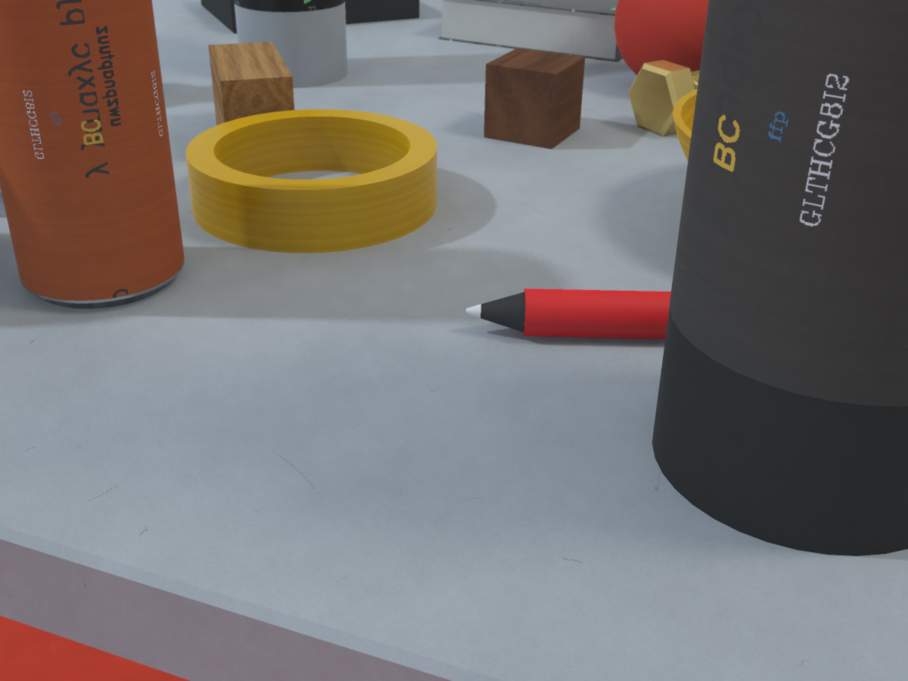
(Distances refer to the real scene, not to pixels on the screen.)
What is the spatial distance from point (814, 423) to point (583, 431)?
70 millimetres

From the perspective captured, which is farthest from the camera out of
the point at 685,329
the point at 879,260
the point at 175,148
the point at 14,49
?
the point at 175,148

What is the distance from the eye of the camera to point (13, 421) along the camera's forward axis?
27.3 centimetres

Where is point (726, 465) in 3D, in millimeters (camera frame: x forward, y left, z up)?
(233, -62, -28)

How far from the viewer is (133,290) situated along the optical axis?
32.8cm

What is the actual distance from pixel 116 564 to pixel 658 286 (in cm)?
20.2

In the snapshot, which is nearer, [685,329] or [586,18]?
[685,329]

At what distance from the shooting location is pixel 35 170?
0.303m

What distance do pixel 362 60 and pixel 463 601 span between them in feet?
1.498

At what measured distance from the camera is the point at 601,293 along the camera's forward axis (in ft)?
1.023

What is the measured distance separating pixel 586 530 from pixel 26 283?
201 mm

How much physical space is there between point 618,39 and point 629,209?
0.178 m

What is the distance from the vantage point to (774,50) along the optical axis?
19.2 centimetres

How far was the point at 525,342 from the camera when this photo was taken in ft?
1.031

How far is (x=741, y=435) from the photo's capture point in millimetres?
227

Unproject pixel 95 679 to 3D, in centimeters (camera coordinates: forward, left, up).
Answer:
(119.5, 41.7, -39.4)

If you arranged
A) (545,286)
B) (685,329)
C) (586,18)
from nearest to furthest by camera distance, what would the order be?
1. (685,329)
2. (545,286)
3. (586,18)

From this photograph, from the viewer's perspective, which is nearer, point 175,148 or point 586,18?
point 175,148

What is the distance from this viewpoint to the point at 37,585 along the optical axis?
238 millimetres

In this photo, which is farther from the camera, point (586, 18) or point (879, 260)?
point (586, 18)

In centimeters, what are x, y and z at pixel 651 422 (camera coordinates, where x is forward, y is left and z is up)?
(27.7, -5.3, -2.2)

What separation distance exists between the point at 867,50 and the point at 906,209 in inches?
1.21

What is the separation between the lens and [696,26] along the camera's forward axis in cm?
51.5
